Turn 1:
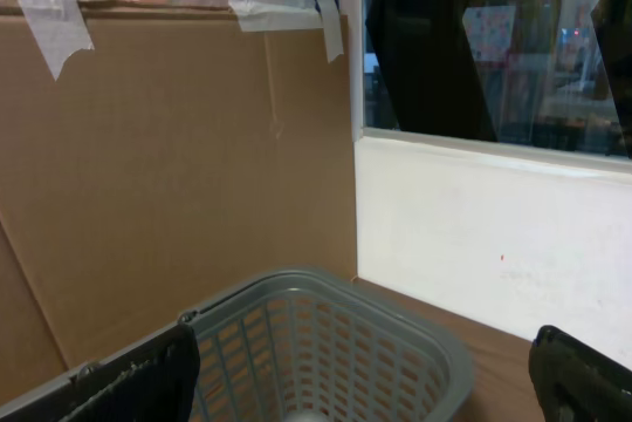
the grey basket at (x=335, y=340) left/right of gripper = left
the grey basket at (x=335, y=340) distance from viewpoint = 500 mm
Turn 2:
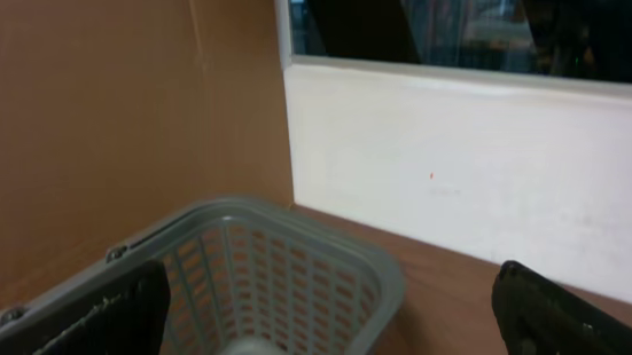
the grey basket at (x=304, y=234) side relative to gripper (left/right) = left
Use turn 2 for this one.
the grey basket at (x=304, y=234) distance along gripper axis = 285 mm
